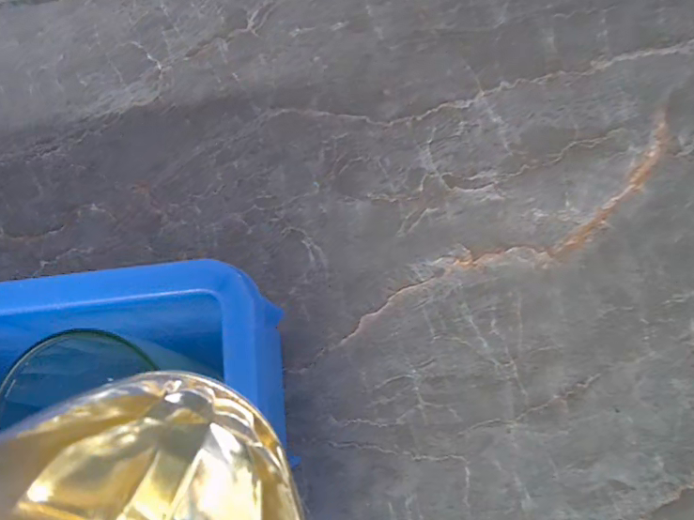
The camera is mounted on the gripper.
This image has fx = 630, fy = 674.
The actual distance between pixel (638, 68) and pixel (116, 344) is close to 25.8 cm.
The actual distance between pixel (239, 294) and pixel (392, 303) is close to 10.9 cm.
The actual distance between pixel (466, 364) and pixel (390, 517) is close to 7.7 cm.
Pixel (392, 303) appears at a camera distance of 30.8 cm.
